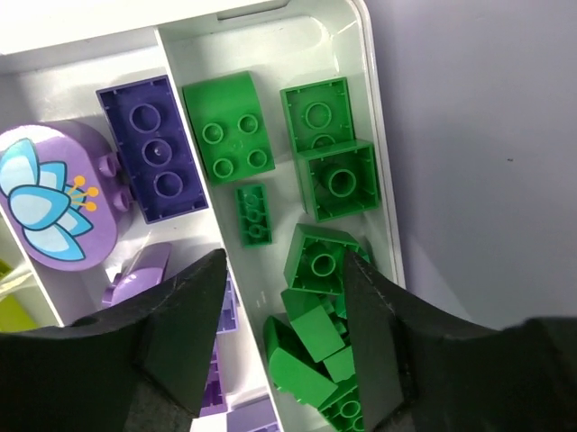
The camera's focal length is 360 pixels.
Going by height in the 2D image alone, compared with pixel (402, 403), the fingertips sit higher.
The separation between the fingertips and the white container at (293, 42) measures 0.105 m.
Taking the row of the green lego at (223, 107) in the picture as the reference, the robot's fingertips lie below it.
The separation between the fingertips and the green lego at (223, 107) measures 0.073 m.
